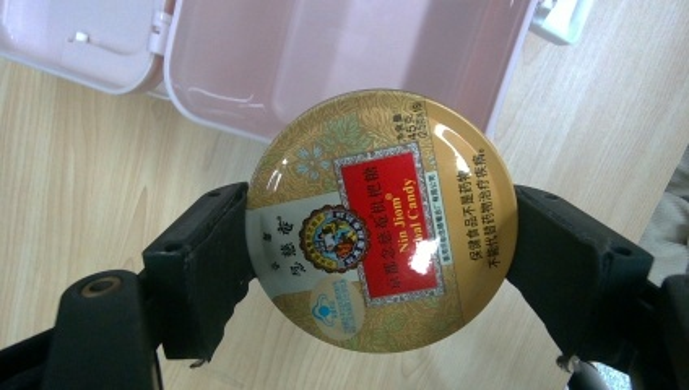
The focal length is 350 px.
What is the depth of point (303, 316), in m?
0.09
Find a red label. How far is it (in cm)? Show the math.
Pixel: (381, 181)
Edges: (376, 160), (405, 292)
Apparent size = √((405 − 376)² + (292 − 160)²) = 135 px
Physical size ≈ 3.5 cm
Distance from the camera = focal length × physical size ÷ apparent size = 350 × 3.5 ÷ 135 = 9.1 cm
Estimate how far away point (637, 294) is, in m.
0.07
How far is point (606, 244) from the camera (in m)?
0.07
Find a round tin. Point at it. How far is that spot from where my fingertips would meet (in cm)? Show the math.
Where the fingertips would meet: at (374, 218), depth ≈ 11.4 cm
Round tin: at (381, 215), depth ≈ 8.7 cm
Ahead = object depth − fingertip depth = 8.7 − 11.4 = -2.7 cm
Right of the fingertips ≈ -0.1 cm
Down from the fingertips ≈ -0.3 cm
Distance = √(ahead² + right² + down²) = √((-2.7)² + (-0.1)² + (-0.3)²) = 2.7 cm
